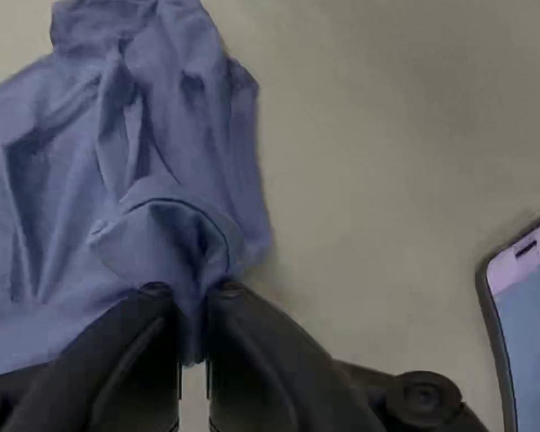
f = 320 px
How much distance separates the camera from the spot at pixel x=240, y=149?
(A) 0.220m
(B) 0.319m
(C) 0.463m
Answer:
A
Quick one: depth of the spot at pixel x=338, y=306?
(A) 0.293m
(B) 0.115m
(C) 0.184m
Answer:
C
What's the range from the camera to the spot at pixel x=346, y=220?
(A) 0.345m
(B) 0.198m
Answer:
B
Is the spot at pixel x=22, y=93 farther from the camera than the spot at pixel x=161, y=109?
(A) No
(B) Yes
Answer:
B
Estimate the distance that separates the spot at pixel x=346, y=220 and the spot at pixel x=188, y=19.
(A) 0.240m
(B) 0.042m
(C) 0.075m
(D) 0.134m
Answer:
A
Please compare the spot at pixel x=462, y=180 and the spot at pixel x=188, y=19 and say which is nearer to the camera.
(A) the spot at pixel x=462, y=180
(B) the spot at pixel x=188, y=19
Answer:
A
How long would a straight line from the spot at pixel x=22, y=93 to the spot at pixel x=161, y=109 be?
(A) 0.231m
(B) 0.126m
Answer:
A
